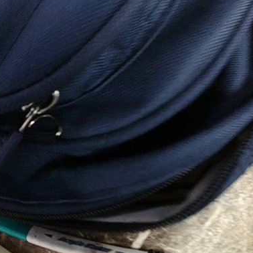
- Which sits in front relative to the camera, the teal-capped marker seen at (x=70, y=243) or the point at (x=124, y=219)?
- Closer: the point at (x=124, y=219)
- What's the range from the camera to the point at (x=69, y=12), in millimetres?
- It's about 59 mm away.
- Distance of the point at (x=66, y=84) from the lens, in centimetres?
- Somewhere near 6.8 cm.
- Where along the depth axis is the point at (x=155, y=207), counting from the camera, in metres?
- About 0.086 m.
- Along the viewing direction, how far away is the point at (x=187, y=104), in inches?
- 3.0 in from the camera.
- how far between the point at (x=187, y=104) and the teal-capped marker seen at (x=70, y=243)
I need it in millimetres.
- Around 111 mm.
